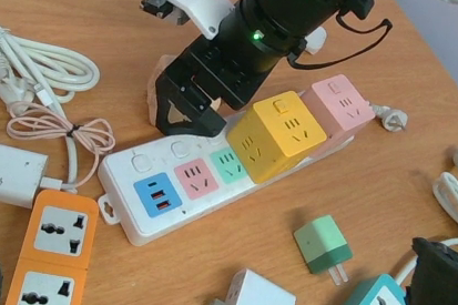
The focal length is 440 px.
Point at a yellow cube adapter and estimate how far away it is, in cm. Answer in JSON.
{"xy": [276, 133], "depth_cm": 38.5}
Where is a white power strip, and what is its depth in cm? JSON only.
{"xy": [163, 183], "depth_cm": 37.9}
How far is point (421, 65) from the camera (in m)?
0.736
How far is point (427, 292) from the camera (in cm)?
8.5
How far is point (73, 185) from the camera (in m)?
0.357
